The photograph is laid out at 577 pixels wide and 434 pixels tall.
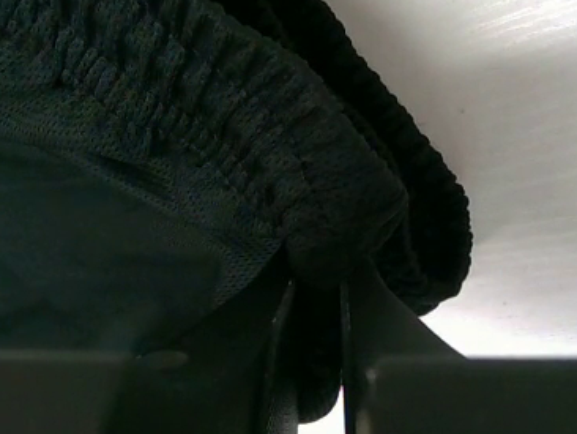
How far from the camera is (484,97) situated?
0.158 m

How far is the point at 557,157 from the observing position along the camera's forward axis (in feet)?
0.526

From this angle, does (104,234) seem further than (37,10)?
Yes

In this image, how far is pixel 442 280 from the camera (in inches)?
6.69

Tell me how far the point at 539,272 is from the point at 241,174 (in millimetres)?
104

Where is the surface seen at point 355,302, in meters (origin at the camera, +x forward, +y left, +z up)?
(0.098, -0.011, -0.013)

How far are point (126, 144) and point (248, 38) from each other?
0.053m

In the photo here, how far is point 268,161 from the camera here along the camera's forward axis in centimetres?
13.1

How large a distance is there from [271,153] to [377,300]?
4.4 centimetres

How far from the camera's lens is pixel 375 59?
164 mm

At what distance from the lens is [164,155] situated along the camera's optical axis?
163 millimetres

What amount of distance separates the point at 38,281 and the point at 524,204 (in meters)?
0.183

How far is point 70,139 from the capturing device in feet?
0.547

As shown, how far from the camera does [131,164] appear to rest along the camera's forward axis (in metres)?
0.171

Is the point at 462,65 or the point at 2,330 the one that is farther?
the point at 2,330

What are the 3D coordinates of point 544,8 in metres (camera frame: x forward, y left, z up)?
(0.139, -0.061, 0.050)

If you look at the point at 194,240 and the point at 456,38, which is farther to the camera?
the point at 194,240

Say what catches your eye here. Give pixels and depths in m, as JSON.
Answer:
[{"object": "gathered elastic waistband", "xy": [177, 84], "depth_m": 0.138}]
